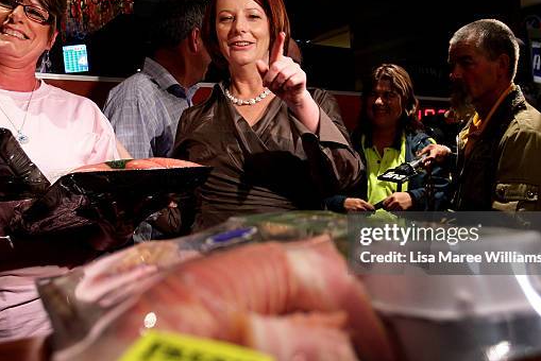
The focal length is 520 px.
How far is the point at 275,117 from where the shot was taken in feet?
3.40

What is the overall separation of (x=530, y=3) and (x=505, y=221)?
3.25 m

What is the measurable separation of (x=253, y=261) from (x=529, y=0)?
3.55 meters

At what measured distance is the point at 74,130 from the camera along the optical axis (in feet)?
3.74

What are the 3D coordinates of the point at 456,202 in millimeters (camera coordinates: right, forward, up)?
(606, 1688, -71)

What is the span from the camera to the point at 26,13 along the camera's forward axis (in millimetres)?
1072

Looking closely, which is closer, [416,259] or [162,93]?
[416,259]

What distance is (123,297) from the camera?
15.0 inches

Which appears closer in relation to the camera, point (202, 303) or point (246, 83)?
point (202, 303)

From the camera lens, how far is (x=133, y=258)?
0.47 m

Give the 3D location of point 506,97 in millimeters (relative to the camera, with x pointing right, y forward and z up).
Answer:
(750, 1637, 265)

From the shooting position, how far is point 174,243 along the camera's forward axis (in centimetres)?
49

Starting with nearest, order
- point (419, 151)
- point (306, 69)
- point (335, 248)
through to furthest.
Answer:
point (335, 248)
point (419, 151)
point (306, 69)

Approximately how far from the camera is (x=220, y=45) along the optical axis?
1023 millimetres

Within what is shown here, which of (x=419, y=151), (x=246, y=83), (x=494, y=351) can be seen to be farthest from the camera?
(x=419, y=151)

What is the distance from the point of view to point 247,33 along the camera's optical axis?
975 millimetres

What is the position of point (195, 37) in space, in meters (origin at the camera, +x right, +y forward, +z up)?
(-0.32, 2.20, 0.60)

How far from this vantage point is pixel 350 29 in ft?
11.0

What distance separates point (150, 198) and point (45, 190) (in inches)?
6.0

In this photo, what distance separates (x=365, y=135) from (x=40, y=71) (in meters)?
1.45

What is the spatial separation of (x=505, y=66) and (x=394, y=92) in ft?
2.15

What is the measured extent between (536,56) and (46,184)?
208 centimetres

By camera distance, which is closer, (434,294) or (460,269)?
(434,294)
